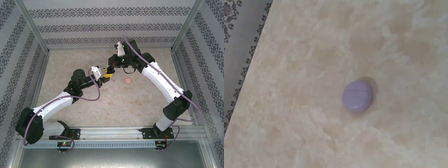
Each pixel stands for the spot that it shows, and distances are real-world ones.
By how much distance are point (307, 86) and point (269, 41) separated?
179mm

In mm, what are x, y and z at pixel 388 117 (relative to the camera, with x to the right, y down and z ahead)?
(77, 50, 422)

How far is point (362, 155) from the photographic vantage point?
0.43 metres

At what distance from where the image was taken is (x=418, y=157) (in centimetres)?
37.9

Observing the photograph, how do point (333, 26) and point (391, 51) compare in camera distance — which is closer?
point (391, 51)

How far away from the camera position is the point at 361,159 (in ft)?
1.40

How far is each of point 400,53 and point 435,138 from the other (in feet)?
0.46

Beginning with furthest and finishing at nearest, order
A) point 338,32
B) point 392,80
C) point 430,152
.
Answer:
point 338,32
point 392,80
point 430,152

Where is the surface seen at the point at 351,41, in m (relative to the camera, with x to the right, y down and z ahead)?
(0.025, -0.072, 0.509)

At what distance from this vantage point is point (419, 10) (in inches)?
17.68

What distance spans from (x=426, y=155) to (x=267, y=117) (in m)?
0.33

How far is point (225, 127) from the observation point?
728 millimetres

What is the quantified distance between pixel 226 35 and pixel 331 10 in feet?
0.94

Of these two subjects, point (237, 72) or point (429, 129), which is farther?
point (237, 72)

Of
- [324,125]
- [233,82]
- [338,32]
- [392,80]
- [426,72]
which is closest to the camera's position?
[426,72]

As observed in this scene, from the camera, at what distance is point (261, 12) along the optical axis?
2.465ft

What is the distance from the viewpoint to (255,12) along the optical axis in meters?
0.74

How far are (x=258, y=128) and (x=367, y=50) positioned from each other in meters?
0.28

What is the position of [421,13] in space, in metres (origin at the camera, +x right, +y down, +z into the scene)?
(0.126, -0.103, 0.446)

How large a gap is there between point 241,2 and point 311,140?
409 mm

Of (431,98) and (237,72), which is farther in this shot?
(237,72)

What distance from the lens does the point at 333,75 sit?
0.51 m

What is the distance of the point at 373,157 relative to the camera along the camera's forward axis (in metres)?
0.42
